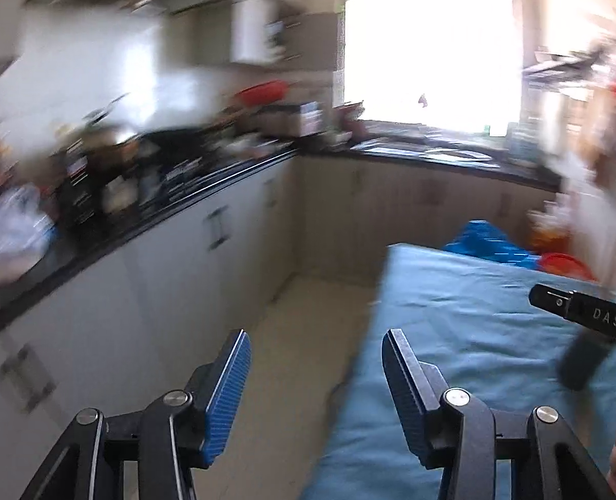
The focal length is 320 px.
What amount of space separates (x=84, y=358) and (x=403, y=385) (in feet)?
2.53

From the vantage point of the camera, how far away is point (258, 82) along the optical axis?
2060mm

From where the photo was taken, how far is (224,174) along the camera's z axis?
111.0cm

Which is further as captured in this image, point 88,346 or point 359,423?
point 88,346

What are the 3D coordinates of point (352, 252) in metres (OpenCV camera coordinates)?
(0.255, 0.012, 1.805)

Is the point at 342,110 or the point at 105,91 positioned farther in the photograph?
the point at 342,110

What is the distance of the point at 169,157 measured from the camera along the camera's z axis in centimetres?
115.3

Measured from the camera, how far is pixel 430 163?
1.44 metres

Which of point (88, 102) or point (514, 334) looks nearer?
point (514, 334)

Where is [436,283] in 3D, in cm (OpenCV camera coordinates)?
(25.3, 6.6, 58.4)

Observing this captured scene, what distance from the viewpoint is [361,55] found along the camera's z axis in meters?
1.88

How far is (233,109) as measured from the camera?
180.9 centimetres

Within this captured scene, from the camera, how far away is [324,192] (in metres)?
1.71

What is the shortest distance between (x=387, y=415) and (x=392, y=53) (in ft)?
7.17

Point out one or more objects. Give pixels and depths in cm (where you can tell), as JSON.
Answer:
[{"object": "blue cloth", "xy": [448, 324], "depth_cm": 47.5}, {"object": "blurred dark cup", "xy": [582, 365]}]

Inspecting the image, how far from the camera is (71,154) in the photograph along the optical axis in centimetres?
60.5

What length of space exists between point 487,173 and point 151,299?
60.17 inches

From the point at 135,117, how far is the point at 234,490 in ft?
4.95
